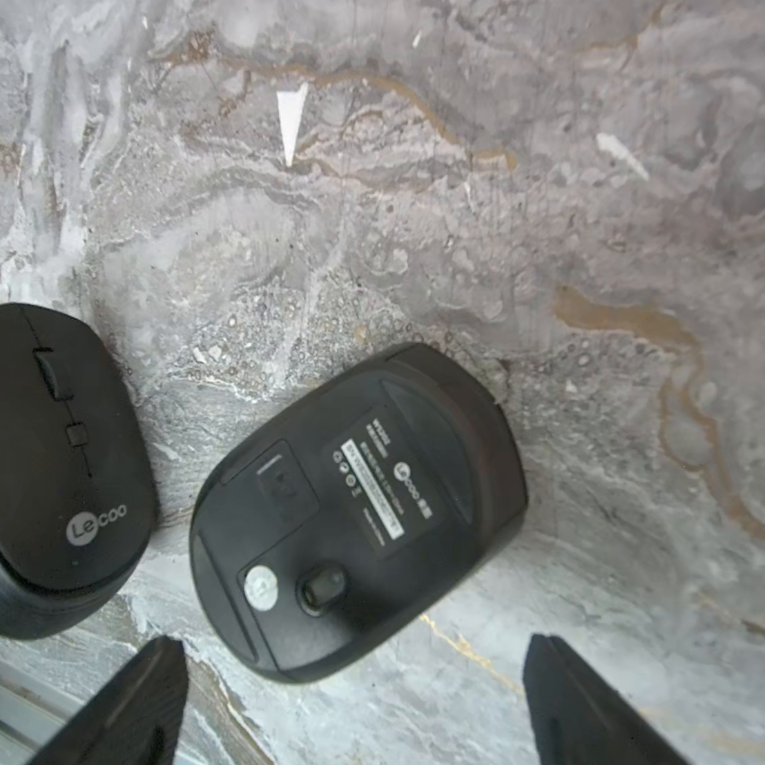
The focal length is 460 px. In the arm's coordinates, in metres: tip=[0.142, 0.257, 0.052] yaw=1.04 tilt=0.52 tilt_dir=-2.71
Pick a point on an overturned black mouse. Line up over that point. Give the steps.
Overturned black mouse: pixel (358, 511)
Where the gripper would land: (384, 626)
Gap right in the picture ≈ -0.008 m
Gap up in the picture ≈ 0.023 m
Picture right, in the arm's axes = (cos(yaw), sin(yaw)) = (cos(1.04), sin(1.04)) = (0.506, 0.862)
Picture up, in the arm's axes = (-sin(yaw), cos(yaw)) = (-0.862, 0.506)
Move = gap right × picture right + gap up × picture up = -0.008 × (0.506, 0.862) + 0.023 × (-0.862, 0.506) = (-0.024, 0.005) m
Target = tip + move = (0.142, 0.257) + (-0.024, 0.005) = (0.118, 0.262) m
Length of the move = √((-0.024)² + 0.005²) = 0.025 m
Already lined up (within 0.02 m)? 0.025 ≥ 0.02, so no
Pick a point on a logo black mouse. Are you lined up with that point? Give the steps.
Logo black mouse: pixel (40, 470)
Where the gripper would land: (384, 626)
Gap right in the picture ≈ -0.105 m
Gap up in the picture ≈ 0.022 m
Picture right, in the arm's axes = (cos(yaw), sin(yaw)) = (cos(1.04), sin(1.04)) = (0.506, 0.862)
Picture up, in the arm's axes = (-sin(yaw), cos(yaw)) = (-0.862, 0.506)
Move = gap right × picture right + gap up × picture up = -0.105 × (0.506, 0.862) + 0.022 × (-0.862, 0.506) = (-0.072, -0.079) m
Target = tip + move = (0.142, 0.257) + (-0.072, -0.079) = (0.070, 0.178) m
Length of the move = √((-0.072)² + (-0.079)²) = 0.107 m
Lined up (within 0.02 m)? 0.107 ≥ 0.02, so no
